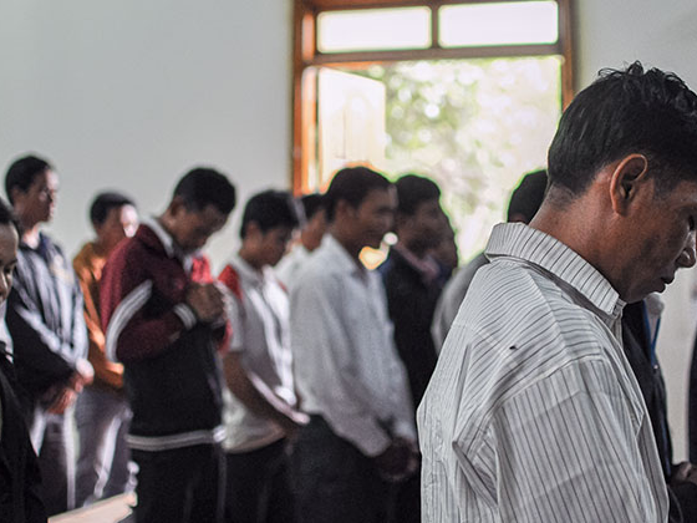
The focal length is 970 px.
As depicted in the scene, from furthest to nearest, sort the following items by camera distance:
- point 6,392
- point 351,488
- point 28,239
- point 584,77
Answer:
point 584,77, point 28,239, point 351,488, point 6,392

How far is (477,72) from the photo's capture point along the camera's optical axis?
5.58 meters

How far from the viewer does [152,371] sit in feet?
9.56

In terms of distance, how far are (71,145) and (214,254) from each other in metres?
1.19

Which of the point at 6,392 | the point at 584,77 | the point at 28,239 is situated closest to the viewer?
the point at 6,392

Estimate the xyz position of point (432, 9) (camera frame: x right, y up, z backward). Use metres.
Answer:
(0.48, 1.45, -5.58)

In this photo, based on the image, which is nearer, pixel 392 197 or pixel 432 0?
pixel 392 197

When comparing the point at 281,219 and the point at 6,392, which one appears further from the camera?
the point at 281,219

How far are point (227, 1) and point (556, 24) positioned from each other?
1.93 m

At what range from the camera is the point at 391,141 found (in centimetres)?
585

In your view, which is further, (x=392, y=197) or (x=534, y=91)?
(x=534, y=91)

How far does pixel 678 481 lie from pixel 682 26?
4.16 meters

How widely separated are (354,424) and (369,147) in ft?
10.2

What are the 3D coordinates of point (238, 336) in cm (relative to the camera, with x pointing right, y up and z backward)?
(-39, -27, -346)

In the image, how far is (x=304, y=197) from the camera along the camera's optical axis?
180 inches

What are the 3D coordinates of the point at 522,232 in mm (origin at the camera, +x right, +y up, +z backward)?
(193, 32, -1076)

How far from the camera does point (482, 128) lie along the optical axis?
5653mm

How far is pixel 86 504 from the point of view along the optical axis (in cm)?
427

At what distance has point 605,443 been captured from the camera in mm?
891

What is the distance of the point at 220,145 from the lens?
18.8 feet

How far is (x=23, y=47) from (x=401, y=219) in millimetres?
3588

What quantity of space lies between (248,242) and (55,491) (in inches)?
47.4

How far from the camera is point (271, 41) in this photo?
5677 mm
